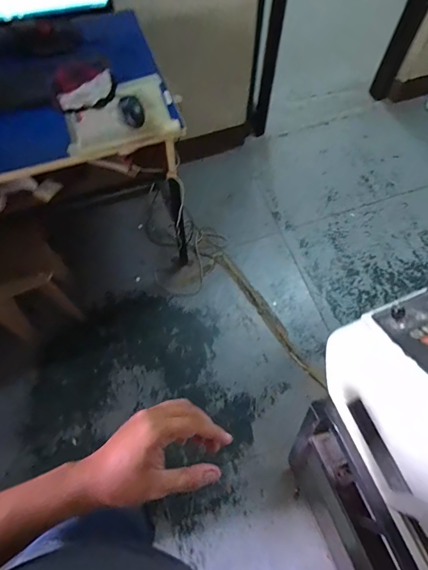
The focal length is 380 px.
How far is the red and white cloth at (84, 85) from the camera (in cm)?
107.3
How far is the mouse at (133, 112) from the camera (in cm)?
104.5
